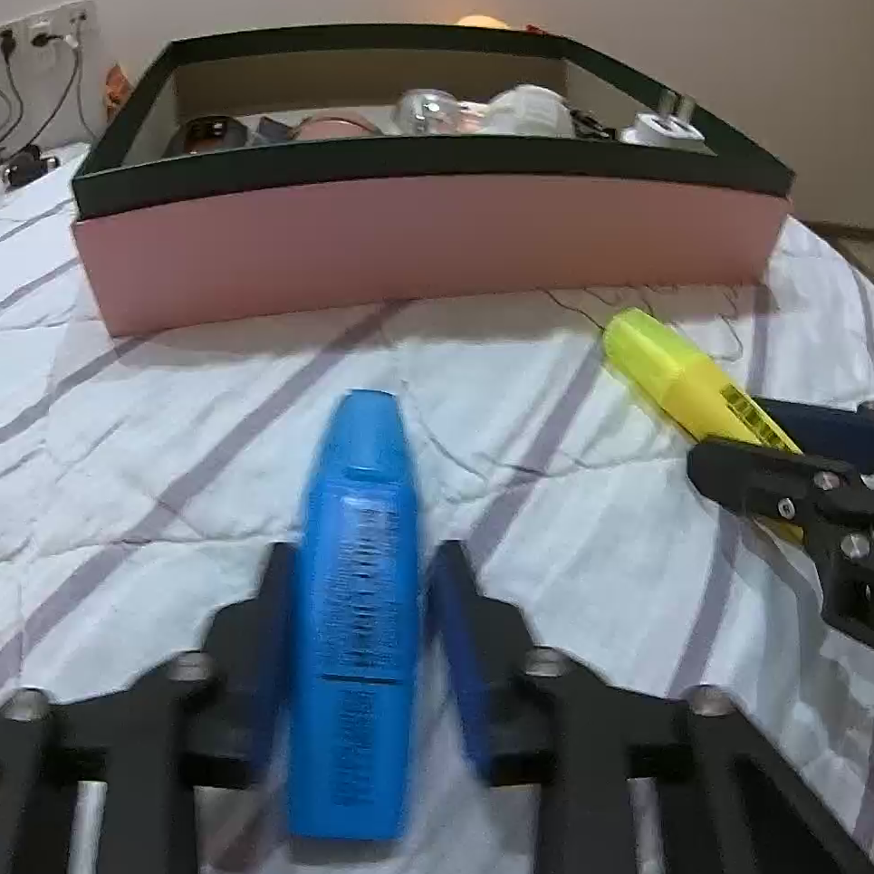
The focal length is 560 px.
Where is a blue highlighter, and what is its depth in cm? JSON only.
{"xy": [356, 566], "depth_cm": 10.6}
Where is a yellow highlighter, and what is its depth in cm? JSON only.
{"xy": [653, 354], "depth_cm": 15.3}
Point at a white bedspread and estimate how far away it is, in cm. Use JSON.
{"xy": [14, 497], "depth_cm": 13.0}
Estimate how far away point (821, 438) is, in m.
0.12
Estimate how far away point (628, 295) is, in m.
0.19
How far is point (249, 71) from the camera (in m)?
0.30
